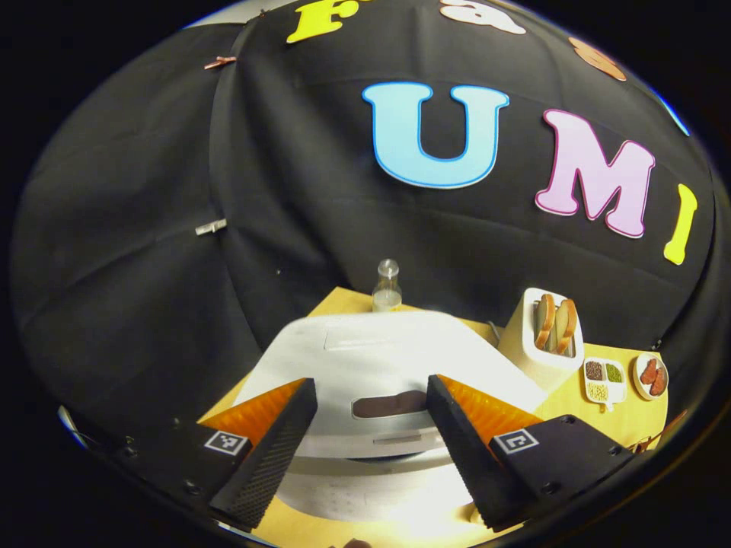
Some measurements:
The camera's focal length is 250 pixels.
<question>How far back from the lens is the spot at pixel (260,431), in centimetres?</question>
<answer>8.1</answer>
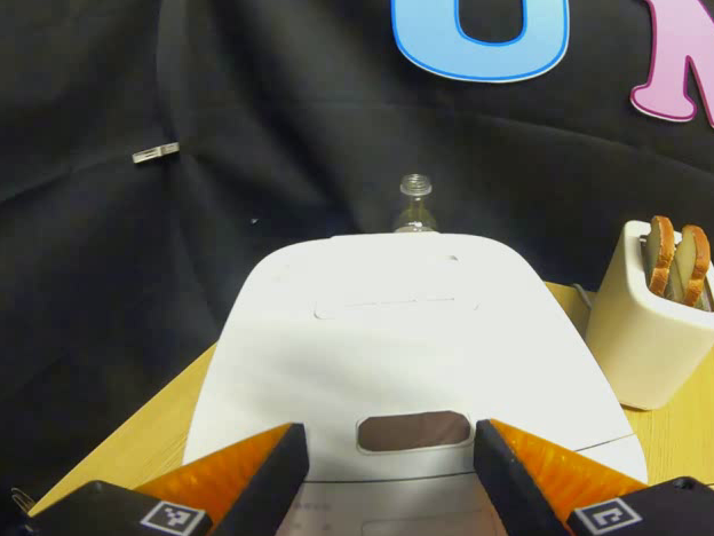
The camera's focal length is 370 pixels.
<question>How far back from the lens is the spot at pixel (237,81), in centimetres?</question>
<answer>58.3</answer>
